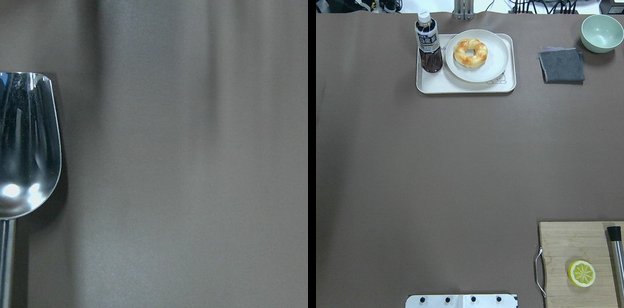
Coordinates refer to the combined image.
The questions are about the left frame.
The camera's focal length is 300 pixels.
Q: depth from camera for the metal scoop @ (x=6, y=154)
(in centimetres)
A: 26.7 centimetres.
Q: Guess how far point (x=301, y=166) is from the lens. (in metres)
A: 0.336 metres.
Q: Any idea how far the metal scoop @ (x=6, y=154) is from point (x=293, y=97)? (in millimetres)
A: 303 millimetres.
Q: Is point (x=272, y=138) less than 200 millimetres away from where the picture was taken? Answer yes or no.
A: No.
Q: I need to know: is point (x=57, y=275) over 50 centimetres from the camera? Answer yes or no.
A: No.
